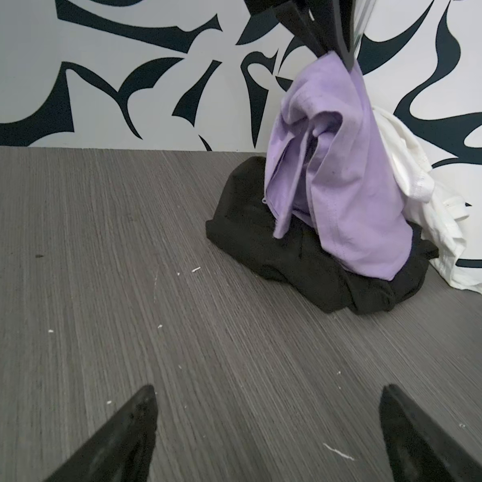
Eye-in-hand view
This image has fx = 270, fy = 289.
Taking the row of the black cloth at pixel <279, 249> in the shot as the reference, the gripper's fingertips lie below it.
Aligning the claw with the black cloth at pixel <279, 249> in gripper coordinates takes 1 centimetre right and 5 centimetres down.
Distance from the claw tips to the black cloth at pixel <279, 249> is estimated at 19 centimetres.
